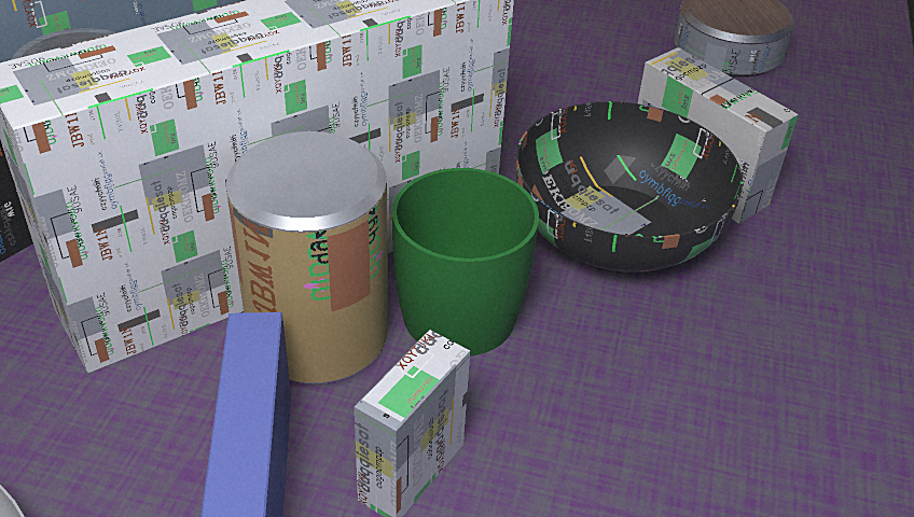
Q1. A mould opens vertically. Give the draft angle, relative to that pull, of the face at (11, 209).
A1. Roughly 0 deg.

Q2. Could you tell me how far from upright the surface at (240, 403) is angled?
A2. Roughly 90 deg.

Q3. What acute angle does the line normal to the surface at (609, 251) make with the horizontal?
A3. Roughly 9 deg.

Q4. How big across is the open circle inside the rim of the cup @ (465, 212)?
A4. Roughly 7 centimeters.

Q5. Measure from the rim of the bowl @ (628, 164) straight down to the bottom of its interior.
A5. Roughly 5 centimeters.

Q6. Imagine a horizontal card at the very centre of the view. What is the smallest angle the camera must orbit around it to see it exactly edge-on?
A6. Roughly 42 deg.

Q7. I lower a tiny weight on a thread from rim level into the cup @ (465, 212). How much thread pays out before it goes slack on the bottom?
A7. Roughly 7 centimeters.

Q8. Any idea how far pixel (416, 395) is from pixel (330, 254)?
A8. Roughly 8 centimeters.

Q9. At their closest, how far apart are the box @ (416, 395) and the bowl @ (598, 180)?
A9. Roughly 12 centimeters.

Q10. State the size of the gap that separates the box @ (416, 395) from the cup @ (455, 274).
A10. Roughly 4 centimeters.

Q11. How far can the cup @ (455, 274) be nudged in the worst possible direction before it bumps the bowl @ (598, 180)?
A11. Roughly 2 centimeters.

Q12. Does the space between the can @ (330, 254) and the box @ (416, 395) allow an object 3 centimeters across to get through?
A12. Yes.

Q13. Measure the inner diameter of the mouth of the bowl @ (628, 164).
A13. Roughly 13 centimeters.

